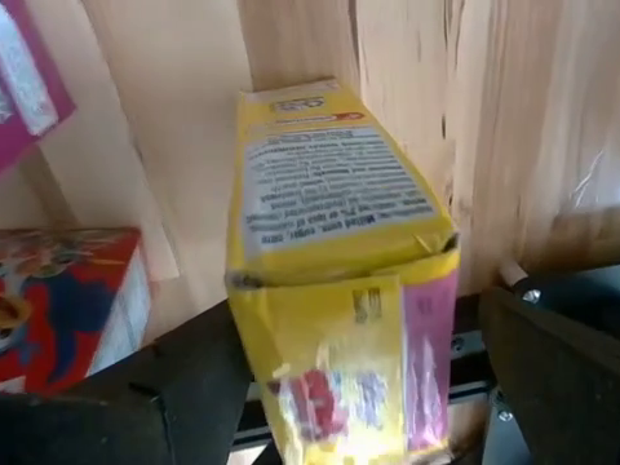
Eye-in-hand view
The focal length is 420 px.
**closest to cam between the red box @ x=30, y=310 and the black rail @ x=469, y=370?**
The red box is closest.

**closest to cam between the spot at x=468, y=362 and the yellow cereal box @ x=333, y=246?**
The yellow cereal box @ x=333, y=246 is closest.

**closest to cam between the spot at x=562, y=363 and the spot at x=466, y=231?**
The spot at x=562, y=363 is closest.

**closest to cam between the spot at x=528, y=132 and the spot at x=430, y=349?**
The spot at x=430, y=349 is closest.

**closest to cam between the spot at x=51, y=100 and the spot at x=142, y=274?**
The spot at x=51, y=100 is closest.

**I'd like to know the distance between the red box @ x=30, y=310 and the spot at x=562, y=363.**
They're about 16.1 cm apart.

